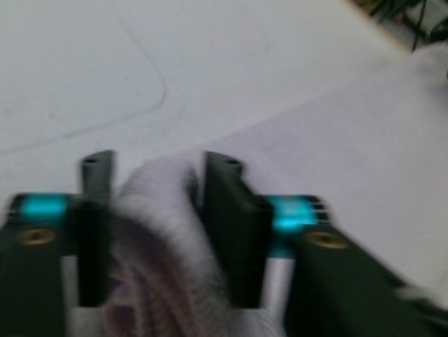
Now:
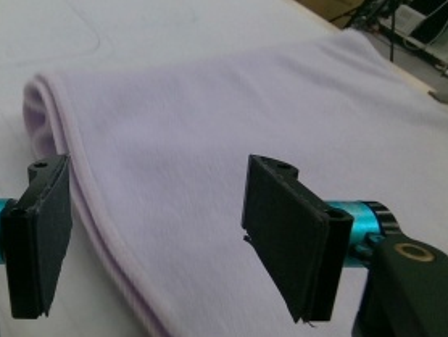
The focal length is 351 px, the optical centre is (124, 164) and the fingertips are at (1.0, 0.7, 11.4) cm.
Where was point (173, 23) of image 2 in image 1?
[246, 54]
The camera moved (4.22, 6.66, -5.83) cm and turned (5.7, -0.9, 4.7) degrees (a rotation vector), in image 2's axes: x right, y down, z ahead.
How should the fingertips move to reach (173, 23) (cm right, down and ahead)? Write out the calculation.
Same point in image 1: (246, 54)
Lens distortion: small
Corrected for the turn = (246, 54) rotated by (-5.7, 0.9, -4.7) degrees = (241, 81)
Shift in x = 241 - 173 = 68 px
Pixels from centre = 241 - 124 = 117 px
Depth = (focal length × move right - pixels from centre × move ahead) / shift = (351 × 4.22 - 117 × (-5.83)) / 68 = (1481.22 - (-682.11)) / 68 = 2163.33 / 68 = 31.8 cm
Right of the camera = (x - centre x) × depth / focal length = (173 - 124) × 31.8 / 351 = 4.4 cm
Down from the camera = (y - centre y) × depth / focal length = (23 - 164) × 31.8 / 351 = -12.8 cm
Offset = (right, down, depth) - fingertips = (4.4, -12.8, 31.8) - (1.0, 0.7, 11.4) = (3.4, -13.5, 20.4) cm
Between the fingers? no
